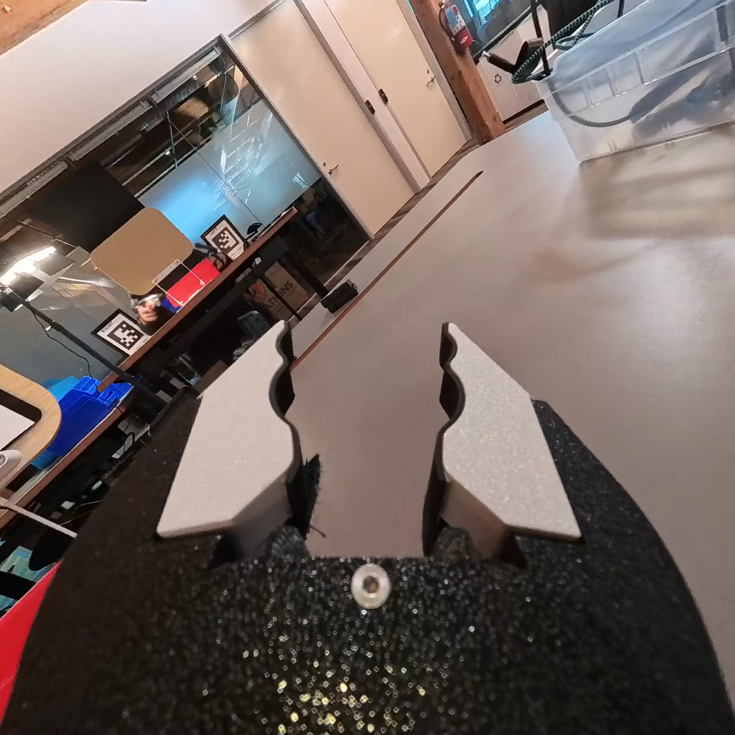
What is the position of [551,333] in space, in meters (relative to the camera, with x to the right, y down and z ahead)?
(0.118, -0.022, 0.211)

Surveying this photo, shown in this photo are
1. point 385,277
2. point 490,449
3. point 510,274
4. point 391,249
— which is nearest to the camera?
point 490,449

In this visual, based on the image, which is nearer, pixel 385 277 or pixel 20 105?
pixel 385 277

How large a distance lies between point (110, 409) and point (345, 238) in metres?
3.274

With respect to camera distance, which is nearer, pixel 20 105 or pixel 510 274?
pixel 510 274

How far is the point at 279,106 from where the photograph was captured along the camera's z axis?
11.369 ft

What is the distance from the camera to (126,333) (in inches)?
87.36

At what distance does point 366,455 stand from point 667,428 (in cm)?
17.0

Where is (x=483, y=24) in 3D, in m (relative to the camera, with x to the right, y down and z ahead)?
(1.369, -4.066, 3.764)

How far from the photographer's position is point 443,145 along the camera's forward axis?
14.456 feet

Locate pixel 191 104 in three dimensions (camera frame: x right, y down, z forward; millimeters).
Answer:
(-1735, -2599, 3166)

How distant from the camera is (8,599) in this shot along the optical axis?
5.802ft

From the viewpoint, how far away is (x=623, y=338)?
0.177 metres

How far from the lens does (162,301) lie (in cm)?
164.6

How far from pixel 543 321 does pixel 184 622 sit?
23.9 cm

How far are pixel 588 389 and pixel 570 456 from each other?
116mm

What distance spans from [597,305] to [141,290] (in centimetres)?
170.4

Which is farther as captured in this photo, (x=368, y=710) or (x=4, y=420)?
(x=4, y=420)

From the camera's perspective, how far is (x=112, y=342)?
2150 millimetres

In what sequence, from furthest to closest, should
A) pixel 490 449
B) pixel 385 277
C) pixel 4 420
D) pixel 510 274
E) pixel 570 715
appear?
pixel 385 277, pixel 4 420, pixel 510 274, pixel 490 449, pixel 570 715

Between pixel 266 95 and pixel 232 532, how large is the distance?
4.416m

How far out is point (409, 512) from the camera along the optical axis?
0.621 feet

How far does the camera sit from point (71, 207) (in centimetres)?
117.8
